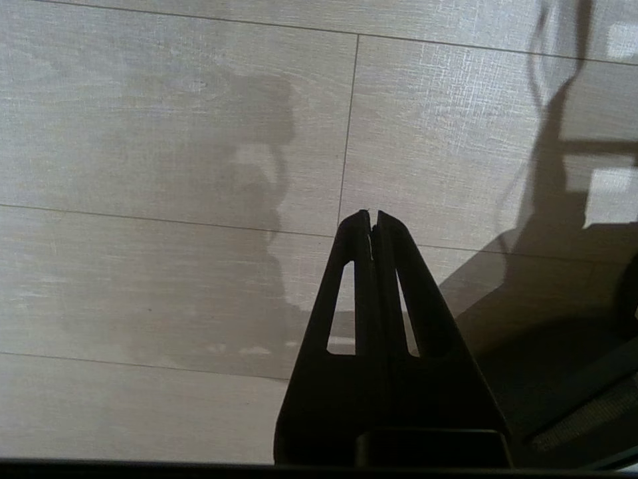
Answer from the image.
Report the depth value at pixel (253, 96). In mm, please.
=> 406 mm
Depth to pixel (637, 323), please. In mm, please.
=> 423 mm
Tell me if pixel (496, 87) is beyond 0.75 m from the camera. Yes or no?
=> no
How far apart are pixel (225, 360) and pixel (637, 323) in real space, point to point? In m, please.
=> 0.45 m
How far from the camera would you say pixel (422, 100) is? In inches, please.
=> 16 in
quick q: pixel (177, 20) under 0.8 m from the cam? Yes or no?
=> yes
